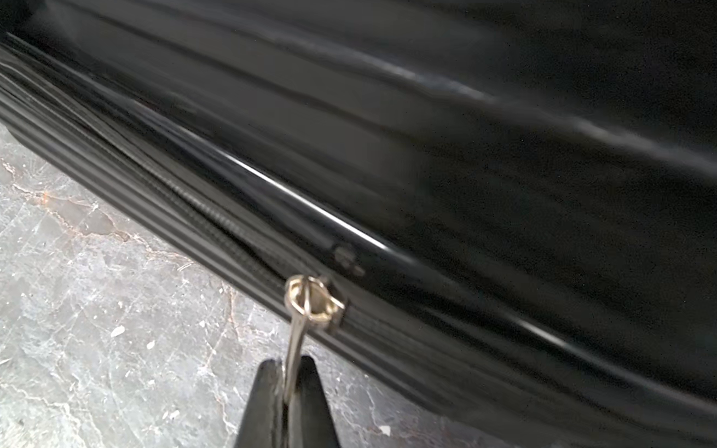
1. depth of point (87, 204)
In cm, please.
20.5 cm.
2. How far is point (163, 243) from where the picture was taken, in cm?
19.8 cm.
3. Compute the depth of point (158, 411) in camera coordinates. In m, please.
0.159 m.
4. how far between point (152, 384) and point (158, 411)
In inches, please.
0.5 in.
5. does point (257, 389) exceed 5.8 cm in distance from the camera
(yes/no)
Yes.
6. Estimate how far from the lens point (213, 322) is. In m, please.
0.181 m.
